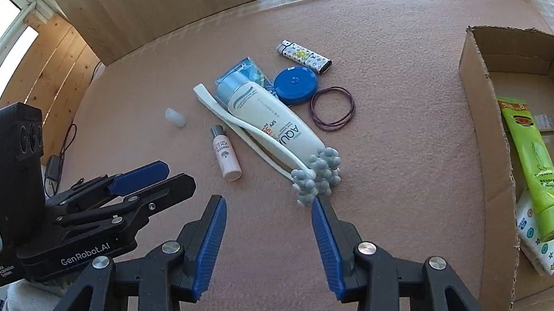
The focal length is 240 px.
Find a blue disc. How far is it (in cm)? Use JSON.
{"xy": [296, 82], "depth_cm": 26.7}
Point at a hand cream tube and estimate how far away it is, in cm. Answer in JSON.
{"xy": [247, 101], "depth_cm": 25.7}
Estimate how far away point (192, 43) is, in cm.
43.5
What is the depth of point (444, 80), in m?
0.209
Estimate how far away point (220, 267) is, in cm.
22.2
